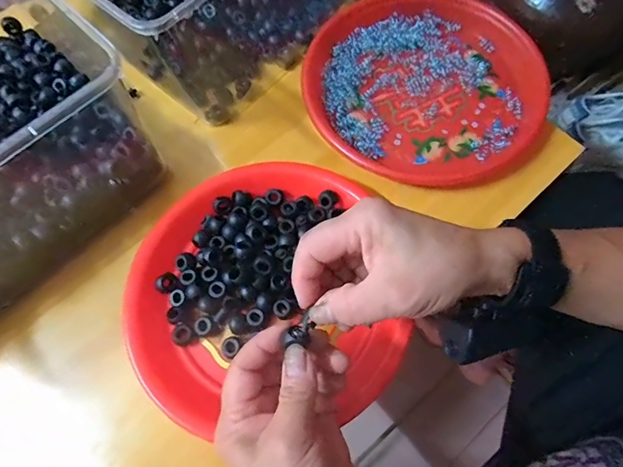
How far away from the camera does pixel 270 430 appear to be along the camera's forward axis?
220 millimetres

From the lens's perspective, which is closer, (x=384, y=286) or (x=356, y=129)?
(x=384, y=286)

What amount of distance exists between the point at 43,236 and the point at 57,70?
177mm

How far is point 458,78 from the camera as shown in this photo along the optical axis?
419 mm

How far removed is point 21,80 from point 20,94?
0.02m

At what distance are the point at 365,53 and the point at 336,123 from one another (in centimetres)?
9.8

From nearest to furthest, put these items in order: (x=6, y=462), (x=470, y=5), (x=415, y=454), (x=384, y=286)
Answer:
(x=384, y=286) → (x=6, y=462) → (x=470, y=5) → (x=415, y=454)

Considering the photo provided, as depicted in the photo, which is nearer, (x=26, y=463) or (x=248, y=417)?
(x=248, y=417)

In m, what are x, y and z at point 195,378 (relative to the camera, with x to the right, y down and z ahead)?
(-0.091, 0.115, 0.326)

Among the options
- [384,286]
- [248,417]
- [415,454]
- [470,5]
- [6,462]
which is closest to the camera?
[384,286]

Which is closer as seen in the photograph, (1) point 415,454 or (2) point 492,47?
(2) point 492,47

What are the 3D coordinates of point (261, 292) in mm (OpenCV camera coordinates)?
(-41, 49, 337)

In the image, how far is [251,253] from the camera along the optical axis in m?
0.35

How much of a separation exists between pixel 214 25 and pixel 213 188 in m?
0.20

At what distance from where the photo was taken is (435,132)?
39.8cm

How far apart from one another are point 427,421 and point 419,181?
0.69 meters

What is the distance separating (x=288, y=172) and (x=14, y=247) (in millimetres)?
227

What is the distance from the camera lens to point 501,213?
1.344 ft

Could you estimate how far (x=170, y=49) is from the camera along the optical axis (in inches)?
17.28

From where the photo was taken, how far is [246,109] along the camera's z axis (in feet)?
1.42

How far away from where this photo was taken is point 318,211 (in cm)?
36.3

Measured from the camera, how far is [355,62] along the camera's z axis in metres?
0.43

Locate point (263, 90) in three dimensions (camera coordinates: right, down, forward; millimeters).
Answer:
(-51, -155, 442)
